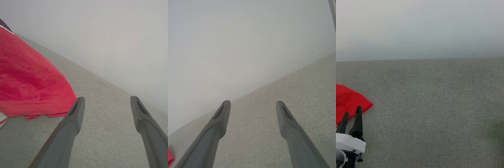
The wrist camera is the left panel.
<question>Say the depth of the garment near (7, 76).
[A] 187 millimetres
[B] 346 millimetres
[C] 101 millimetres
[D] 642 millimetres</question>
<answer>A</answer>
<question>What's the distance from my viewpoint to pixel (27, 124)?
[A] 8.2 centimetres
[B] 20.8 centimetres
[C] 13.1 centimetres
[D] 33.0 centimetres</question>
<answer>B</answer>
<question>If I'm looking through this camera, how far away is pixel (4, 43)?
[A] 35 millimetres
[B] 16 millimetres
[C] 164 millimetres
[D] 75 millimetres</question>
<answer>C</answer>
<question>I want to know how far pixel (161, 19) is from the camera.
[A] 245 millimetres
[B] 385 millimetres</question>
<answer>B</answer>
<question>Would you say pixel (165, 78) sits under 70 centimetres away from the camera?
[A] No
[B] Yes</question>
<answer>B</answer>
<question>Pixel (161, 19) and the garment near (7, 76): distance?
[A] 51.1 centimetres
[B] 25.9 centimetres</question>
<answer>A</answer>
